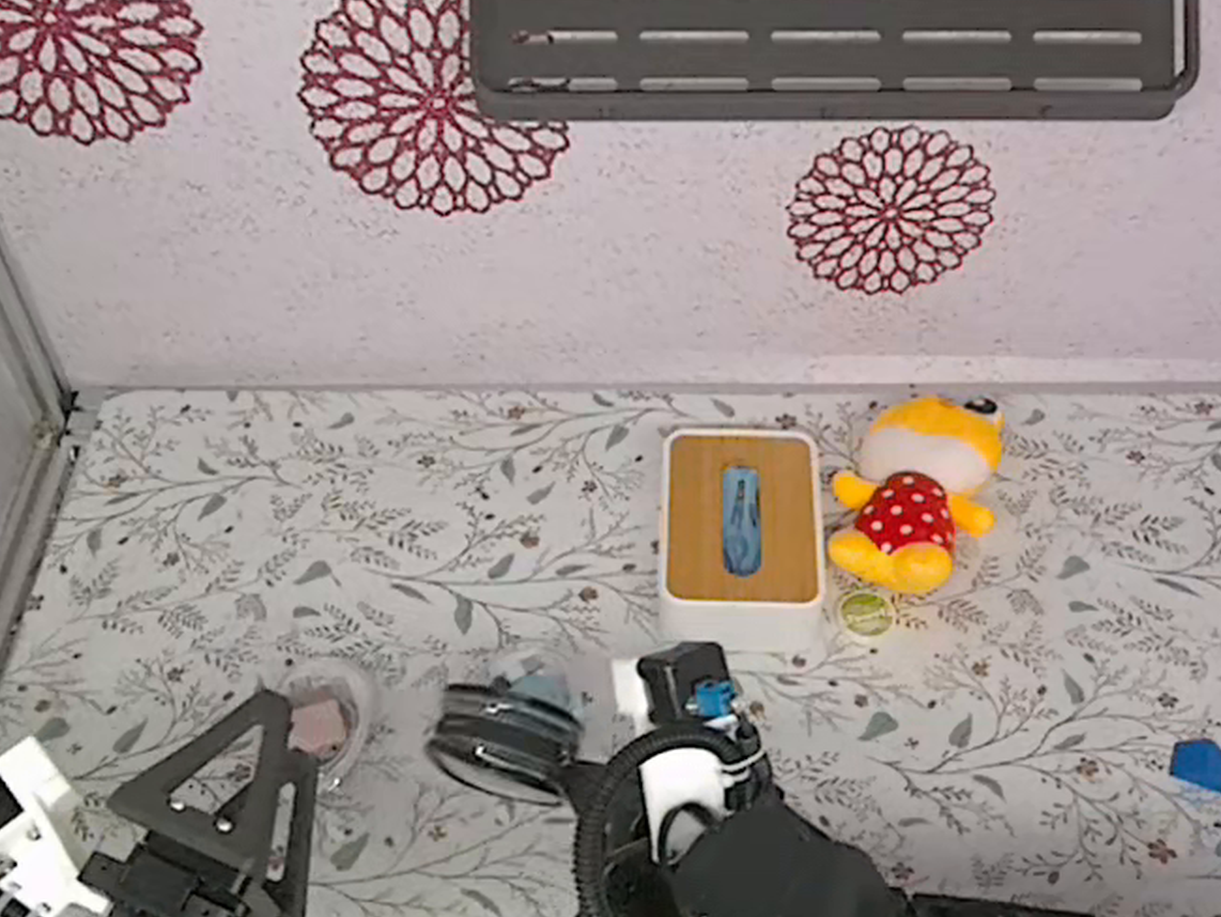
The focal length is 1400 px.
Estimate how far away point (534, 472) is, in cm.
118.6
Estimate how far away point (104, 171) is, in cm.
110.1
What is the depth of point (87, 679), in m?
1.05
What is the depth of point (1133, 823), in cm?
97.7
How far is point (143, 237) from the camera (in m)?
1.15
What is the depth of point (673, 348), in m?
1.26
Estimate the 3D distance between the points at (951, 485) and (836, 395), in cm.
19.3
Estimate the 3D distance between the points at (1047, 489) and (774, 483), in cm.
24.7
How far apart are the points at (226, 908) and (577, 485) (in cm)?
66.2
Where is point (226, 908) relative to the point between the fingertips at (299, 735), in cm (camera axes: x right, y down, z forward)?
-0.7, 5.5, -8.8
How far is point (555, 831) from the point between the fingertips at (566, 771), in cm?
29.3
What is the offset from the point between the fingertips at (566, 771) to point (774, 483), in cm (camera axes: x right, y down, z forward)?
13.9, -15.6, 41.0
